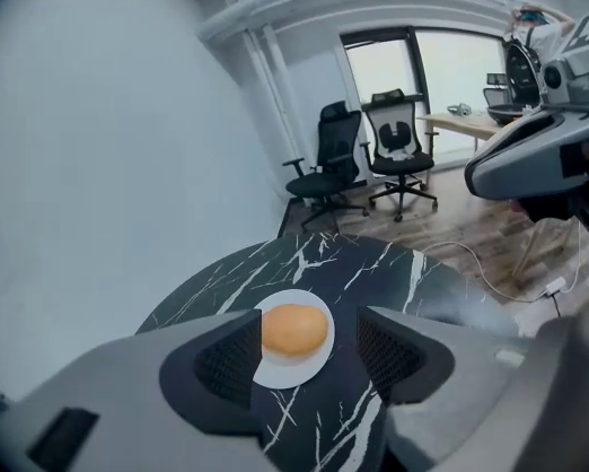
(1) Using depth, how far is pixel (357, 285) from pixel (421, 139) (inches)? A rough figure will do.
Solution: 96 in
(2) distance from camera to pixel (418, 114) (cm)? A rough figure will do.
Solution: 150 cm
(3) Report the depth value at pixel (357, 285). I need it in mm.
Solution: 270 mm
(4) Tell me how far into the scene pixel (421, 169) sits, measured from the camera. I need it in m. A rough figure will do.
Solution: 1.02 m
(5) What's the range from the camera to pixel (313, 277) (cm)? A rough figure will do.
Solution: 32 cm
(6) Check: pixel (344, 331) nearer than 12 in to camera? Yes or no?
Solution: yes
